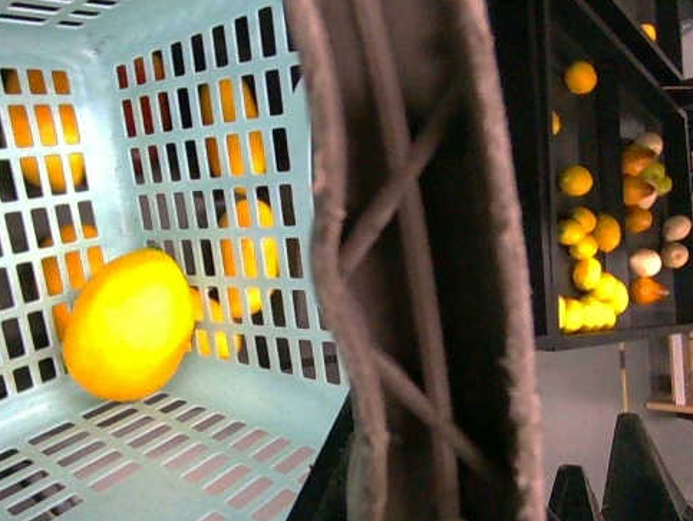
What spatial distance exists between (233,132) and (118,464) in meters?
0.168

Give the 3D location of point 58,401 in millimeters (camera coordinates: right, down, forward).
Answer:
(-157, 76, 305)

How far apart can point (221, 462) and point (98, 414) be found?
0.302ft

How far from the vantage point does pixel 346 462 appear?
0.079 m

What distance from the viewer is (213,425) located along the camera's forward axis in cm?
29.9

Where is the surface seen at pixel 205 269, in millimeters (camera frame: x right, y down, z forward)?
(-78, 5, 315)

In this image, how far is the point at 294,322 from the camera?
11.44 inches

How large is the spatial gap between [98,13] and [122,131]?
0.061m

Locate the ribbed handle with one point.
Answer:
(411, 287)

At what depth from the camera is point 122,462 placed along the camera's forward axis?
0.269 meters

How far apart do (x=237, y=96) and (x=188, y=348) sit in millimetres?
147

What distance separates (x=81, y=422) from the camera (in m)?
0.304

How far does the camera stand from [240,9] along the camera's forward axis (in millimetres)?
258

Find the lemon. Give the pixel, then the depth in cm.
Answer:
(126, 325), 28.9 cm

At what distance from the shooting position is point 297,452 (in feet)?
0.906

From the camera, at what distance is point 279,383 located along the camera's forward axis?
0.306m
